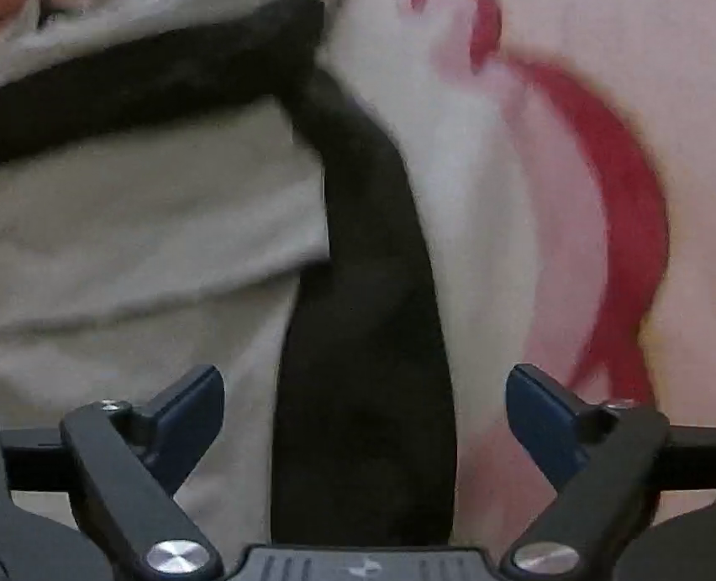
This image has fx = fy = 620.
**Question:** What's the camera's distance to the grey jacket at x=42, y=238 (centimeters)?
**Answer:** Its depth is about 31.0 centimeters.

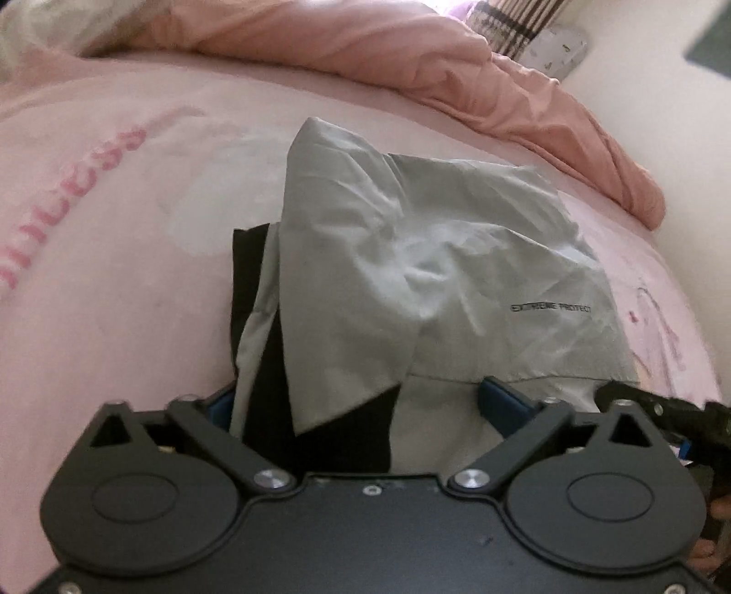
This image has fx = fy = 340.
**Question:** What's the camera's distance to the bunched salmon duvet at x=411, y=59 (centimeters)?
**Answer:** Its depth is about 44.8 centimeters.

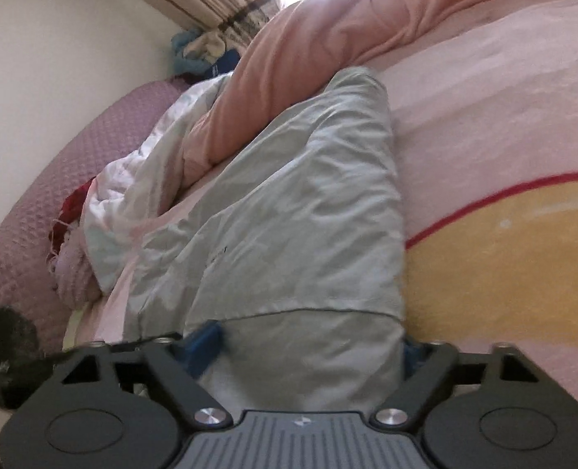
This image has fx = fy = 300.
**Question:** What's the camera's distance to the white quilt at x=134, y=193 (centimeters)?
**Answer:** Its depth is about 67.7 centimeters.

